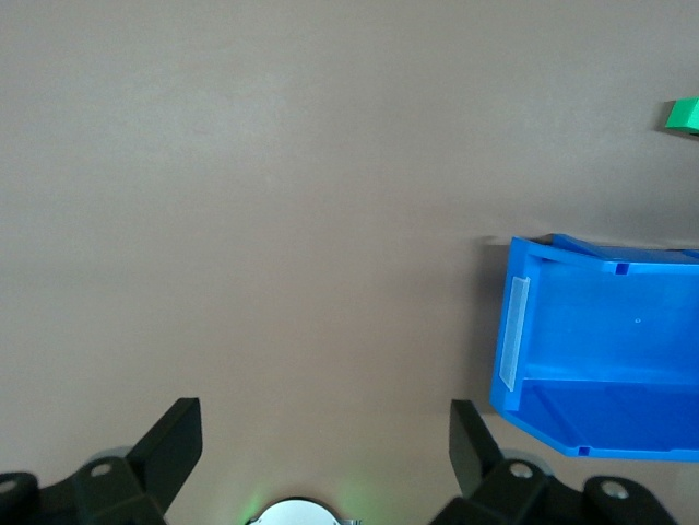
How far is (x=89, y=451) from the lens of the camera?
27.12 inches

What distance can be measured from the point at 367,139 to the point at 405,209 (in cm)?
10.5

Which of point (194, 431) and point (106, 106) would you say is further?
point (106, 106)

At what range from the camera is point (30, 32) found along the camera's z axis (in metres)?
0.532

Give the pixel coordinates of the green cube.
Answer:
[684, 114]

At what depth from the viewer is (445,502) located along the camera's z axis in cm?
69.1

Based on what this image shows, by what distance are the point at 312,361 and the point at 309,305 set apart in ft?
0.290

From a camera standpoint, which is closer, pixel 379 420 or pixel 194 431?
pixel 194 431

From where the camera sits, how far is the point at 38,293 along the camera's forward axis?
2.039ft

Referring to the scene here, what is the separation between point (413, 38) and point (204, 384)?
567 millimetres

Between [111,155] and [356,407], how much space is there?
1.643ft

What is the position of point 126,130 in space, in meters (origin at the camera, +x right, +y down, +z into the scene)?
(-0.301, -0.181, 0.558)

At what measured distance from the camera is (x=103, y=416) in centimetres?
67.1

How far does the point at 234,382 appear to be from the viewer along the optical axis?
64.7 centimetres

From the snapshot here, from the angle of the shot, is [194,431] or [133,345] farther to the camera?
[133,345]

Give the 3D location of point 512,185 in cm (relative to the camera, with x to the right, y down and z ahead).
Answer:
(21.2, -10.8, 56.0)

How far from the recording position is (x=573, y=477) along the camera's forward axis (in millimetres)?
669

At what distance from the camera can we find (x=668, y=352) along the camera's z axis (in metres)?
0.610
